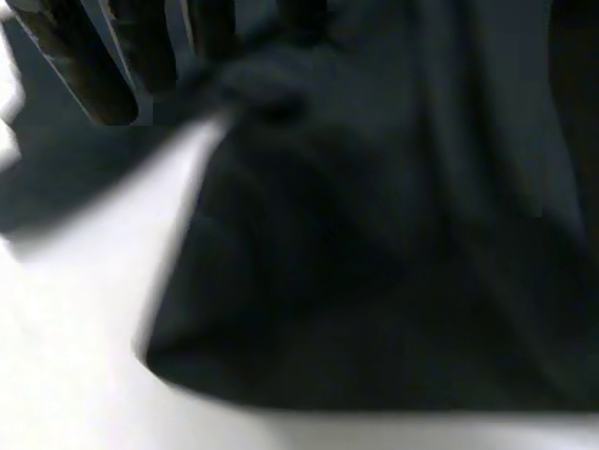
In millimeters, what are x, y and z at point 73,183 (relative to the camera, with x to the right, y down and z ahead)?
(-129, -24, 326)

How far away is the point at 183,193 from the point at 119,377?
98 millimetres

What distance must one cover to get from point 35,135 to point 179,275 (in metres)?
0.17

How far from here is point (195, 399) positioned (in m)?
0.23

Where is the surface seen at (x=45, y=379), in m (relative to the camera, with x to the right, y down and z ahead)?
(-0.117, 0.071, 0.257)

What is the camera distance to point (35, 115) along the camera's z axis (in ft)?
1.23

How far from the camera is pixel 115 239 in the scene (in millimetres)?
291

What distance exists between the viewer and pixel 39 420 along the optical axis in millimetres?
246

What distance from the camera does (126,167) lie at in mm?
319

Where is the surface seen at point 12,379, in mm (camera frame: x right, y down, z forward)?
(-135, 73, 264)

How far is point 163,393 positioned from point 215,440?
3.2 centimetres

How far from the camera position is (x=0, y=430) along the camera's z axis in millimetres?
250

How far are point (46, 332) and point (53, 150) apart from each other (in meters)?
0.12

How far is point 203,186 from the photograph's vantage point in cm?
29.0

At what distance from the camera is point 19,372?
0.27 m

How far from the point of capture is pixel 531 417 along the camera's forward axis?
19.9 centimetres
